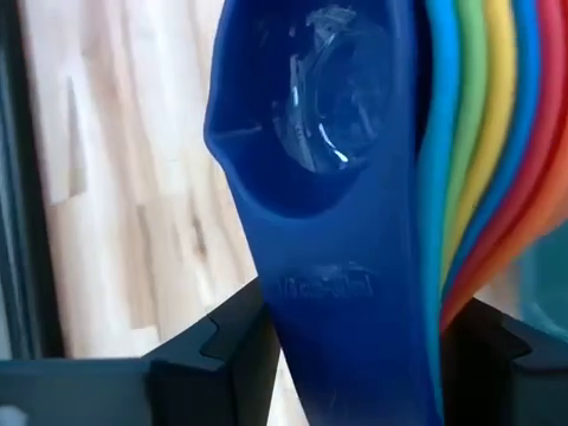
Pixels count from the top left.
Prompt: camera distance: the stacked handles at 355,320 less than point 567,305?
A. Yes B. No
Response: A.

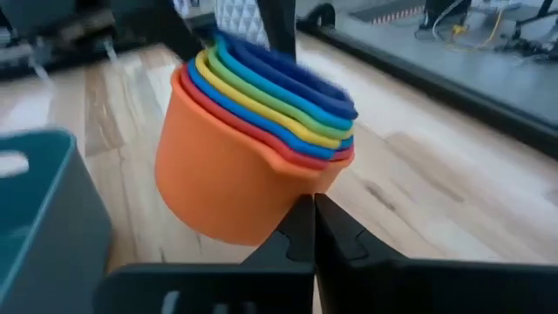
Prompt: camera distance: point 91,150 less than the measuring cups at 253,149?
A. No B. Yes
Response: A.

